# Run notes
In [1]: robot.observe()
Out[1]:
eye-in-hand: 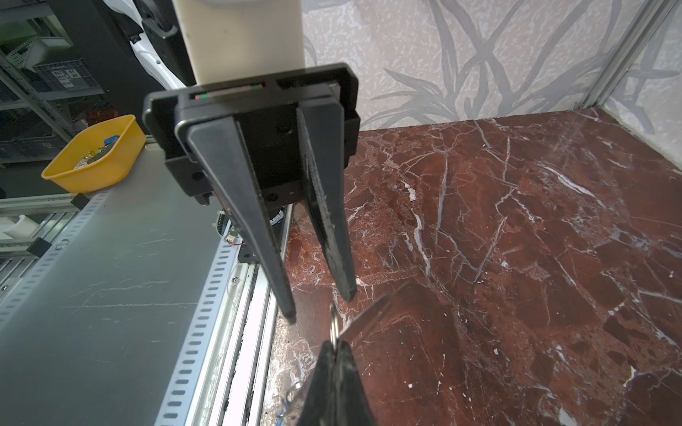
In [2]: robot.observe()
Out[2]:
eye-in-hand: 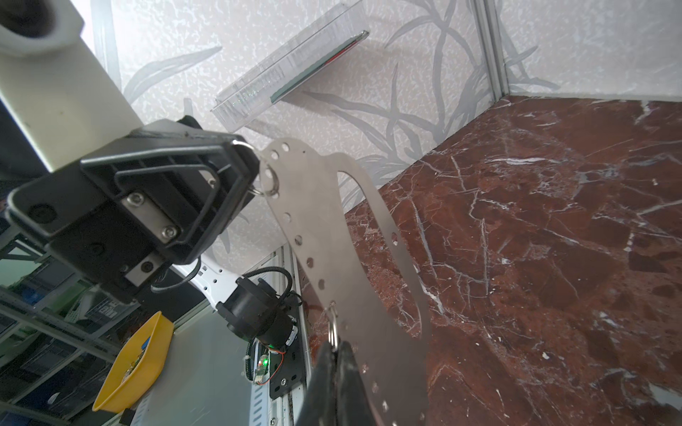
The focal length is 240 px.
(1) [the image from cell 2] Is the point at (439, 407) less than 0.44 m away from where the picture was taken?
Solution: yes
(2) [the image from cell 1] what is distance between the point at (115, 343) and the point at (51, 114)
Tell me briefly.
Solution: Around 2.790 m.
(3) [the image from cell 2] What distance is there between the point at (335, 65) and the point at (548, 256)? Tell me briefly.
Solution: It's about 0.559 m.
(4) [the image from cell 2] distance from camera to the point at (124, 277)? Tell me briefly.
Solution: Around 0.130 m.
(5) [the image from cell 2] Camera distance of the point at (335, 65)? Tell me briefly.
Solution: It's about 0.596 m away.
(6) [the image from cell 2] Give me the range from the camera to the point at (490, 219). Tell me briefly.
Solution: The camera is 0.412 m from the point at (490, 219).
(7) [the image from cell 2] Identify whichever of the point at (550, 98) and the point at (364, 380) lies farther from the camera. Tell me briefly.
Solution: The point at (550, 98), I'd say.
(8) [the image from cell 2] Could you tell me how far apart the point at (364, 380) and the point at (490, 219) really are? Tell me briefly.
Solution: Looks like 0.405 m.
